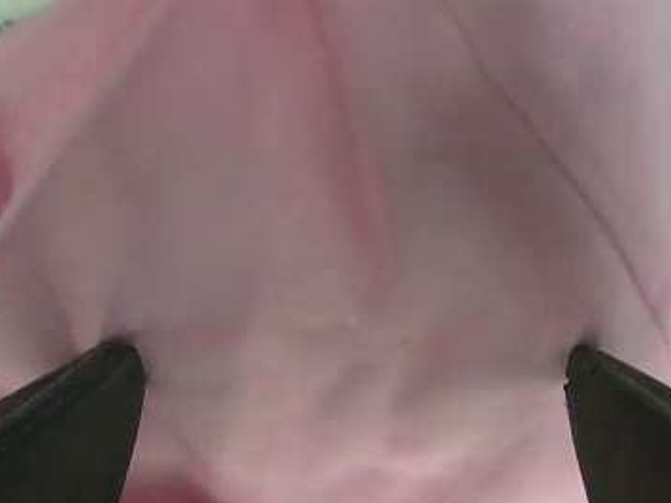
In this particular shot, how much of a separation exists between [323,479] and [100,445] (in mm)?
54

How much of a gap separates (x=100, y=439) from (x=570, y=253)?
9.8 centimetres

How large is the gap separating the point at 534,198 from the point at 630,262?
26 millimetres

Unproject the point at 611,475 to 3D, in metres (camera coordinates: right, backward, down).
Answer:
(0.046, -0.120, 0.037)

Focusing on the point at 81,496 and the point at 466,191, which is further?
the point at 466,191

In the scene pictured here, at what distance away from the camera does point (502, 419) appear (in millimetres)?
161

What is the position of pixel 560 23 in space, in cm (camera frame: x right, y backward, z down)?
(4.3, -13.9, -4.3)

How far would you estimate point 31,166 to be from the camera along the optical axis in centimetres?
13.3

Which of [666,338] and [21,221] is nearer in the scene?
[21,221]

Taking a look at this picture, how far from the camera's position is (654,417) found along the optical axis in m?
0.102

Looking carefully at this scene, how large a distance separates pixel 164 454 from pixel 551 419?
84 mm

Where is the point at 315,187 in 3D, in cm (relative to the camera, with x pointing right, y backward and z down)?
(-0.4, -14.4, -1.2)

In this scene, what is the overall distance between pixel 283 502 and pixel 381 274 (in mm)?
57

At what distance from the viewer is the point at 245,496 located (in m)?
0.161

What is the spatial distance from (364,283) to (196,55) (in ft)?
0.177

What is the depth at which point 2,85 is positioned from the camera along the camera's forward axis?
0.131 m

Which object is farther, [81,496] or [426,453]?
[426,453]

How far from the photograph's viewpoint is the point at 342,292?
0.491 ft

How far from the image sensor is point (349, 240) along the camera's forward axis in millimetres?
147

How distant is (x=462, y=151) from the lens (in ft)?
0.476

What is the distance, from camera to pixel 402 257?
0.489ft
